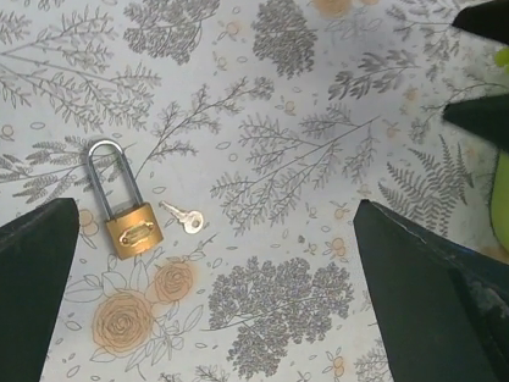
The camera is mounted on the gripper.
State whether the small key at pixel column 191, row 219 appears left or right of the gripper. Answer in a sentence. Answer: It's left for the small key at pixel column 191, row 219.
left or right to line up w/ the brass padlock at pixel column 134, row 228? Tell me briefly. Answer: Confirmed: left.
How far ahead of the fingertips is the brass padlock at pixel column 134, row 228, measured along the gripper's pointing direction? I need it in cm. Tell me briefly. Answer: 7.0 centimetres or so.
